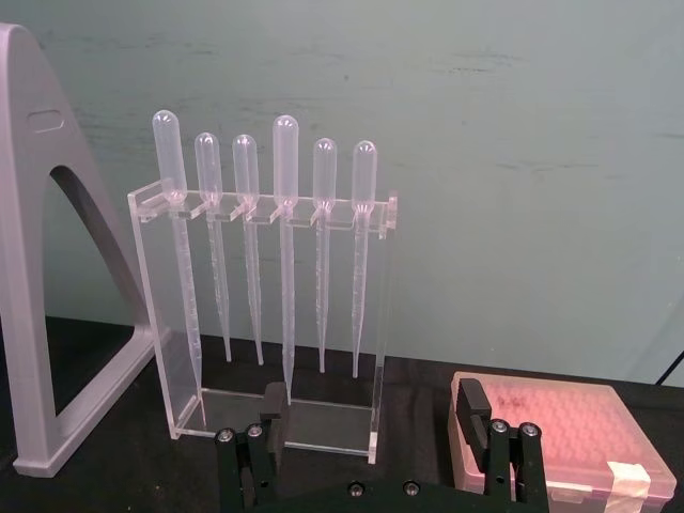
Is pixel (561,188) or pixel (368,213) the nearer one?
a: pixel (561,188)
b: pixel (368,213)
b
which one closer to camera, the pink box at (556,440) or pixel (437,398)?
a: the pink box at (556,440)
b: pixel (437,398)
a
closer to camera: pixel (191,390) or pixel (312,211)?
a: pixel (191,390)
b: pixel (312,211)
b
